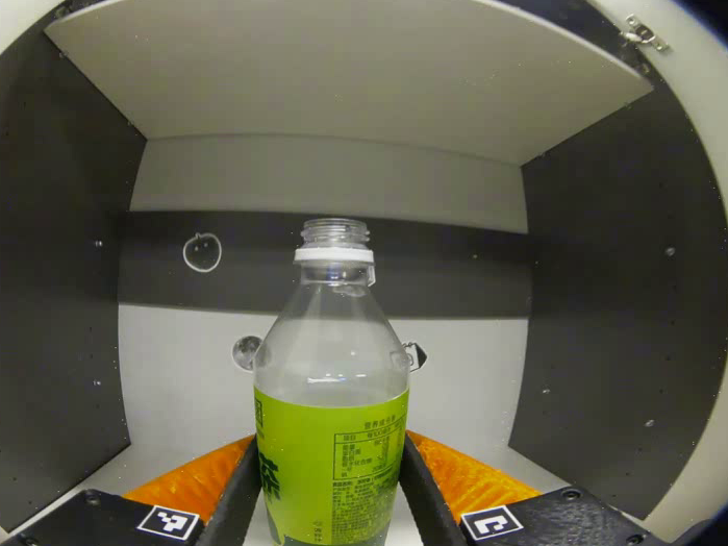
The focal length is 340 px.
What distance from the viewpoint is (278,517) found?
100 millimetres

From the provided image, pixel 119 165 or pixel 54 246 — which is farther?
pixel 119 165

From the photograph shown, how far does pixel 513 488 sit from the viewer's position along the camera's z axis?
0.269ft

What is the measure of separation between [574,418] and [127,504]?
361 millimetres

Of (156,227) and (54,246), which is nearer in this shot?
(54,246)

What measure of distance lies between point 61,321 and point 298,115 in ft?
1.008

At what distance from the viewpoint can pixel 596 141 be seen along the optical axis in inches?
9.85

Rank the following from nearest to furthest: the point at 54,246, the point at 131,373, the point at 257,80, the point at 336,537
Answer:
the point at 336,537 < the point at 54,246 < the point at 257,80 < the point at 131,373

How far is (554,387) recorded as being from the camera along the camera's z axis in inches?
11.83

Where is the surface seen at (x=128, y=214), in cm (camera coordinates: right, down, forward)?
(-25.0, -7.6, 28.8)

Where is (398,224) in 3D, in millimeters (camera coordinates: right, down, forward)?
(36, -58, 344)

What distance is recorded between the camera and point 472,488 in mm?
86

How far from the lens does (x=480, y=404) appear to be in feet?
1.140

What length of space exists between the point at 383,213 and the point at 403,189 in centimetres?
4.0

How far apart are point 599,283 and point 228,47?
0.389 meters

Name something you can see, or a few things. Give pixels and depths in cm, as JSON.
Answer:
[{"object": "bottle", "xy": [331, 431], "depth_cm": 9.5}]

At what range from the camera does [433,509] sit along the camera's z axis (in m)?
0.077

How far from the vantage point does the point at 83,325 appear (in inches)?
8.44
